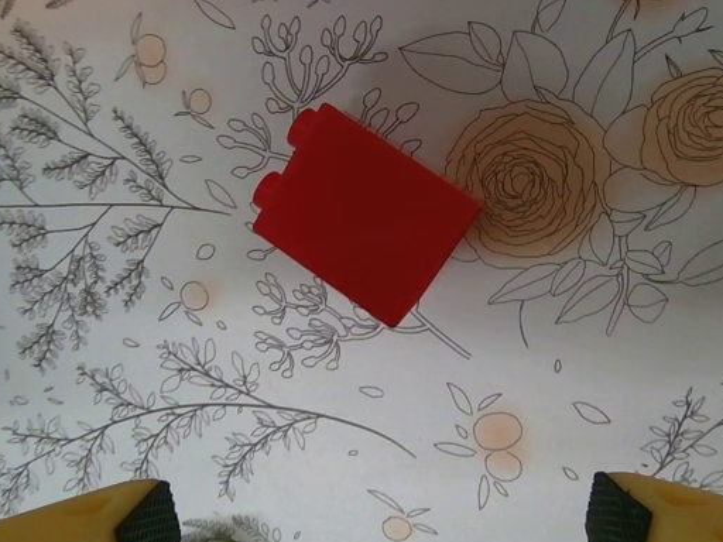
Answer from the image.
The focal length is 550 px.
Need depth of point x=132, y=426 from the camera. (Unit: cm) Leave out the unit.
17.5

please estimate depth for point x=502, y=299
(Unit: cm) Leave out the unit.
14.0

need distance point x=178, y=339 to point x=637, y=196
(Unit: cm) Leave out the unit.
13.1

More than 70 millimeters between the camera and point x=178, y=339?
Yes

